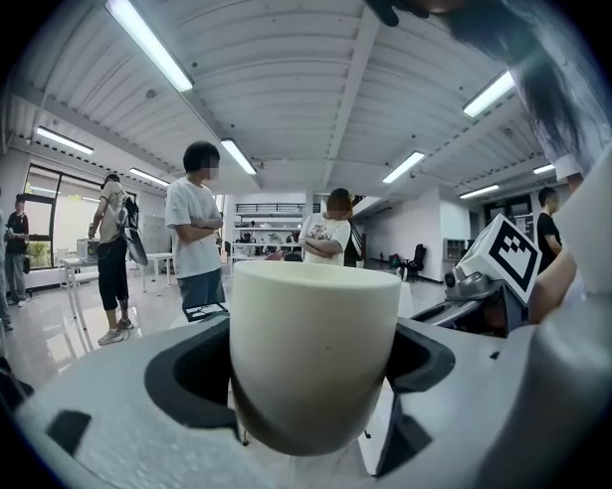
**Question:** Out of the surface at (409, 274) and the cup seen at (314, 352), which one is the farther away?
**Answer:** surface at (409, 274)

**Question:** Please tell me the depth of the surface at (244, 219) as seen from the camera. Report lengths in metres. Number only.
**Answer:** 4.16

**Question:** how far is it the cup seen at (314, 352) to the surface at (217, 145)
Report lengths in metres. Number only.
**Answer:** 3.25

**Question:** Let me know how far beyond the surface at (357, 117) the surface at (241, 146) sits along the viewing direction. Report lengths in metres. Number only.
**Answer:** 0.72

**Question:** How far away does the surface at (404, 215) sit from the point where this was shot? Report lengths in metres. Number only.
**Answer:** 4.44

